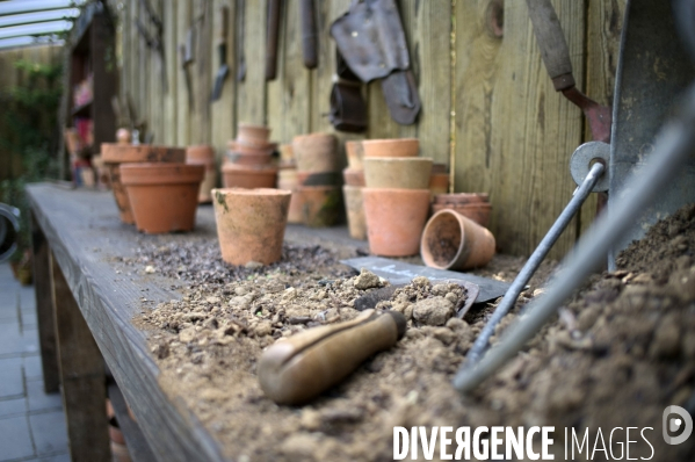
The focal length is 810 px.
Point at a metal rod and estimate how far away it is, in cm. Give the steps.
Pixel: (534, 262)
Endpoints: (464, 367), (601, 165)
Size in pixels = √((601 - 464)² + (367 - 165)²) = 244 px
True size ≈ 20.2 cm
Depth = focal length · true size / size in pixels = 810 · 20.2 / 244 = 67.1 cm
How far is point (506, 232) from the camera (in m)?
1.071
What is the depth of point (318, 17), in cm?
148.6
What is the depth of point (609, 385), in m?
0.509
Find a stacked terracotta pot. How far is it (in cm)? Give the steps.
Pixel: (395, 195)
Endpoints: (395, 139), (396, 255)
Size in pixels = √((396 - 395)² + (255 - 139)²) = 116 px
True size ≈ 15.1 cm
Depth = focal length · true size / size in pixels = 810 · 15.1 / 116 = 105.4 cm
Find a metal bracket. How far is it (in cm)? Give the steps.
Pixel: (588, 160)
Endpoints: (589, 142), (592, 192)
Size in pixels = √((592 - 589)² + (192 - 142)²) = 50 px
True size ≈ 4.6 cm
Depth = focal length · true size / size in pixels = 810 · 4.6 / 50 = 74.5 cm
